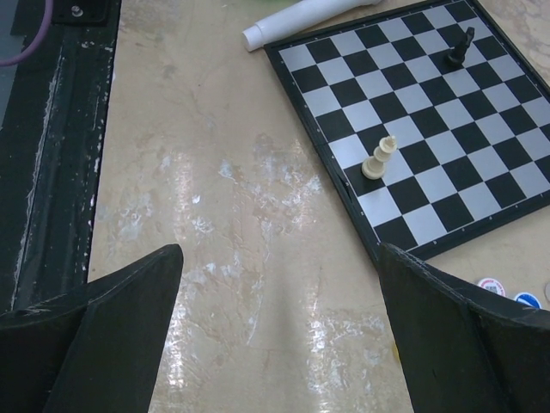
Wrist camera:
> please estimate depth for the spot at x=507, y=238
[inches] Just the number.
14.6
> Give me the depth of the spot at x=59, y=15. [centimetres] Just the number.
43.8
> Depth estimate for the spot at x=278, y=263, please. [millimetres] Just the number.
350
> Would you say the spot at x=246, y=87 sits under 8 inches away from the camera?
no
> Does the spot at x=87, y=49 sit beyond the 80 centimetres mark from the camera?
no
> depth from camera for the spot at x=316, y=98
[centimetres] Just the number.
39.9
